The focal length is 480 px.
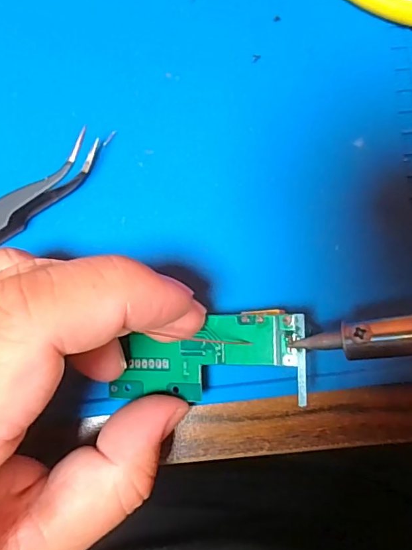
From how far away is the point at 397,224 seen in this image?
0.559ft

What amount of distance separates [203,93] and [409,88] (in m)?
0.075

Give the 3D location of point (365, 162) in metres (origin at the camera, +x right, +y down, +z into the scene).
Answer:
(0.058, -0.041, 0.173)

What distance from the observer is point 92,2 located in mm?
180

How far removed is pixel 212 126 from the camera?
0.569 ft

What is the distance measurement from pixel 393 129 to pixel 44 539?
0.173 m

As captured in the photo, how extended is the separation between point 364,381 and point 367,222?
5.7 centimetres

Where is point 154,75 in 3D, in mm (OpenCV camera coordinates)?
(-19, -72, 176)

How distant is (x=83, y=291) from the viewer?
10.8 centimetres

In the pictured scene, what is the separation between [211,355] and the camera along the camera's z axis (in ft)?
0.510

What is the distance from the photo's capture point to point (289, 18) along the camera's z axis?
0.577 feet

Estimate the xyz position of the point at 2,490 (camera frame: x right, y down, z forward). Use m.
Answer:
(-0.050, 0.053, 0.117)

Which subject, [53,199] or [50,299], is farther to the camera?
[53,199]

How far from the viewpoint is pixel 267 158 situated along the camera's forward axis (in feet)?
0.567

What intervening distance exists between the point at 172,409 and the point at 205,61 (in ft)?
0.404

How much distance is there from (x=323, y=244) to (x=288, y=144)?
38 mm

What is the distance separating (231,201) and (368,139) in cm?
5.5

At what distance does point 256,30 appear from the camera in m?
0.176

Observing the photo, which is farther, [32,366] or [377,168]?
[377,168]

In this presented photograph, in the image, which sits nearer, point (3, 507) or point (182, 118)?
point (3, 507)

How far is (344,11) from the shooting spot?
0.572ft
